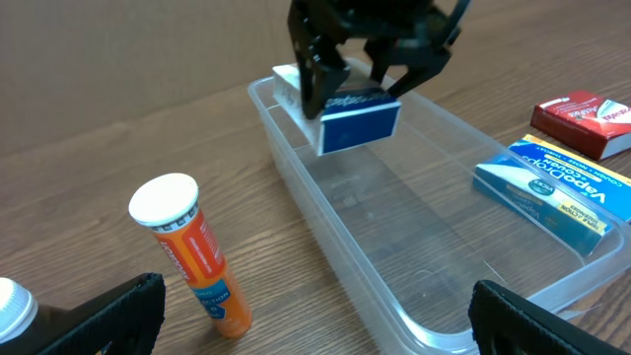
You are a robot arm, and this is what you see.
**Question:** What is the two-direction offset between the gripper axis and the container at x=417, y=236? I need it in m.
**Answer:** 0.091 meters right, 0.102 meters down.

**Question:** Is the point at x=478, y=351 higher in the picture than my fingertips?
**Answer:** No.

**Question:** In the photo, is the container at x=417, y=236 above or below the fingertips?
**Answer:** Above.

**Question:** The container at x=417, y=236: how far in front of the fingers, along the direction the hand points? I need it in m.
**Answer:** 0.166 meters.

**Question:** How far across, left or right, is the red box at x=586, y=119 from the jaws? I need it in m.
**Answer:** 0.294 meters right.

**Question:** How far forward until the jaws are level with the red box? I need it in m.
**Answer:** 0.270 meters.

